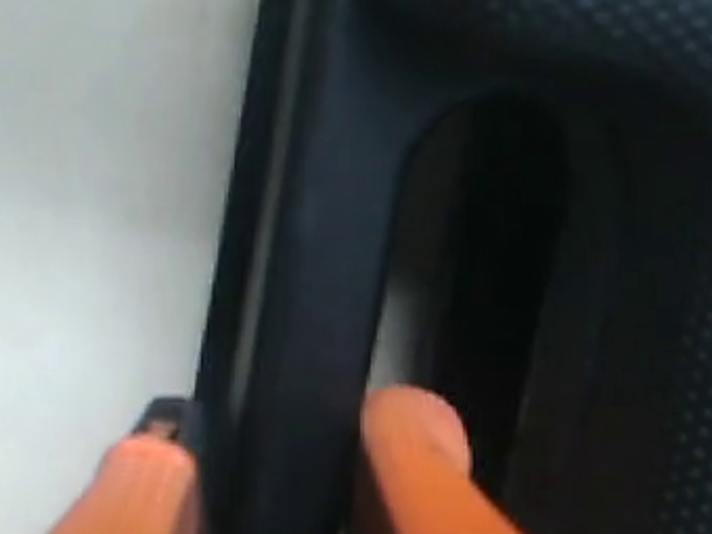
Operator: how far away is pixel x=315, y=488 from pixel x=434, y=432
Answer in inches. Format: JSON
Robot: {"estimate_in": 0.5}
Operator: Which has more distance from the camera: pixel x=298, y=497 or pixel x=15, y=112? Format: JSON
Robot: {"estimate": "pixel x=15, y=112"}
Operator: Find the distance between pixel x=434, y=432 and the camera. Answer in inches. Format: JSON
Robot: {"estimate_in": 4.4}
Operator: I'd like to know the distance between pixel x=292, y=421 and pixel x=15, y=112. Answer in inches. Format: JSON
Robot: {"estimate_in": 4.1}
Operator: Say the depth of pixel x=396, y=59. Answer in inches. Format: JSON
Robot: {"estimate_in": 4.1}
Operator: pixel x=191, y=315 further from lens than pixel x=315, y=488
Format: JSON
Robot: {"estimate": true}
